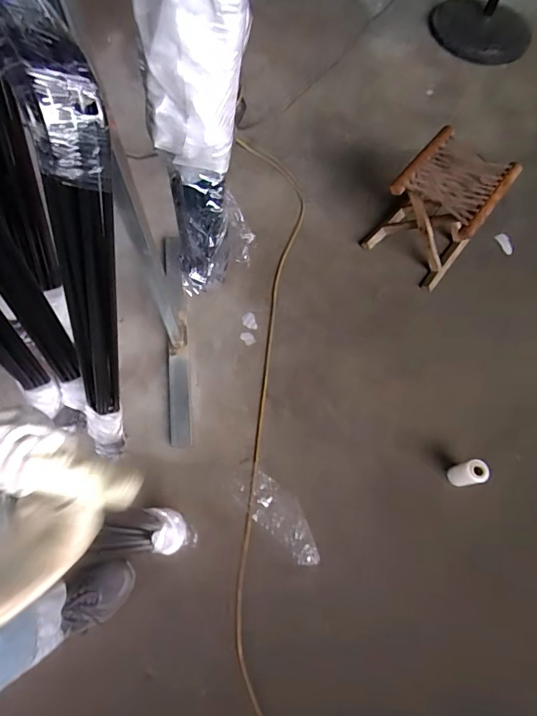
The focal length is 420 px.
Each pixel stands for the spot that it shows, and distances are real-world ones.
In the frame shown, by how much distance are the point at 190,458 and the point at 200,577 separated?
10.21 inches

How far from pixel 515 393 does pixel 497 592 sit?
0.446 m

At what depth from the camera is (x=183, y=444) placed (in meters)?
1.003

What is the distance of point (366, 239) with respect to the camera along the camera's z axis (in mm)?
1214

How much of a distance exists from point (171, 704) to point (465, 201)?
50.49 inches

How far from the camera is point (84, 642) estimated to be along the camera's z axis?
86.6cm

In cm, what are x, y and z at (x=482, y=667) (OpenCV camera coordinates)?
(45.0, 65.0, 87.2)

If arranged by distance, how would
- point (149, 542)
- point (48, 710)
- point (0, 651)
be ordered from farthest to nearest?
point (48, 710) → point (149, 542) → point (0, 651)

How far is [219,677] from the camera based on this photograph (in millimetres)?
838

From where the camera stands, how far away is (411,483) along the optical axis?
3.319 ft

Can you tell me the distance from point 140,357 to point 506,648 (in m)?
1.069

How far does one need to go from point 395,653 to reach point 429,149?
3.829ft

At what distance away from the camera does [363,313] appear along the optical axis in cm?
116.3

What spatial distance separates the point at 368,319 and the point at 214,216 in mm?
813

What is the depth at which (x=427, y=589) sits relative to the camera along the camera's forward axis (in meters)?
0.947

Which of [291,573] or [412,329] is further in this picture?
[412,329]

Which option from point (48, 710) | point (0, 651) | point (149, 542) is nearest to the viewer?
point (0, 651)

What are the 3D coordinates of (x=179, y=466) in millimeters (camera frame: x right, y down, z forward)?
(-211, 257, 994)

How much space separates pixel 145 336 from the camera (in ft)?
3.643

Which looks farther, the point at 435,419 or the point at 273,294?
the point at 273,294

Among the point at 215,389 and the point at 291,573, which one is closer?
the point at 291,573

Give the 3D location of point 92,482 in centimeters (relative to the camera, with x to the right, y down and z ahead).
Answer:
(-9.0, 6.3, 21.4)

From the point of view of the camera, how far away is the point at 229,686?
2.719 ft
